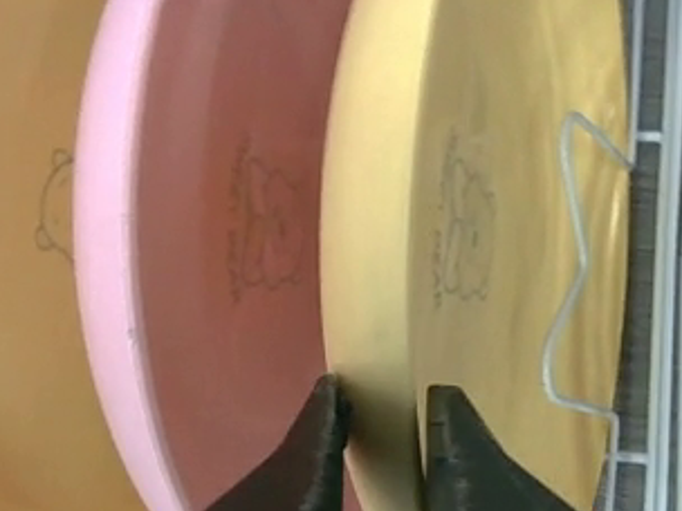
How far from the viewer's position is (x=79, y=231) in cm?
15.7

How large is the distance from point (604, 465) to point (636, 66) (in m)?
0.145

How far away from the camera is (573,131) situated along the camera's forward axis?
0.254 metres

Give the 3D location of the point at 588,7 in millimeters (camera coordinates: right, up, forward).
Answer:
(72, 72, 254)

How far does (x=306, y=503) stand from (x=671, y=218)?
0.248m

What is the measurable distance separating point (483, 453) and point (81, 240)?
0.276 feet

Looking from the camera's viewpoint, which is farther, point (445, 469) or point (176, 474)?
point (176, 474)

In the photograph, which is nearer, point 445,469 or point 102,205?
point 445,469

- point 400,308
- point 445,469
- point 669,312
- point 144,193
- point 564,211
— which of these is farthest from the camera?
point 669,312

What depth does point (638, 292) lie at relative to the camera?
30.6 centimetres

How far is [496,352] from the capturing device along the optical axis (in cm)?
21.3

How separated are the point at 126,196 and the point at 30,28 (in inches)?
4.41

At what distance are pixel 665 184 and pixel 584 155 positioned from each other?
60 mm

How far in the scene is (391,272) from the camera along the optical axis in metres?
0.137

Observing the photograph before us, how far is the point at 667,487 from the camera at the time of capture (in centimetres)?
29.0

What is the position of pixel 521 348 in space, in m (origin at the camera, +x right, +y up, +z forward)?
(0.047, -0.024, 0.227)

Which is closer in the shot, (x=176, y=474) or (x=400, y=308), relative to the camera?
(x=400, y=308)

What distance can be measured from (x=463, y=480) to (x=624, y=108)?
211mm

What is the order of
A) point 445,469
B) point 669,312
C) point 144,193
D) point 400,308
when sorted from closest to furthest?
1. point 445,469
2. point 400,308
3. point 144,193
4. point 669,312

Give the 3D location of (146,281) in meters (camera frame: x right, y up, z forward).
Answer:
(-0.033, -0.005, 0.157)

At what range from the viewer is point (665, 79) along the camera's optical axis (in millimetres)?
315

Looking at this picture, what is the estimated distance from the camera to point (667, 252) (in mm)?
304

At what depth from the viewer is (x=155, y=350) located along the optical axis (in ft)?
0.518
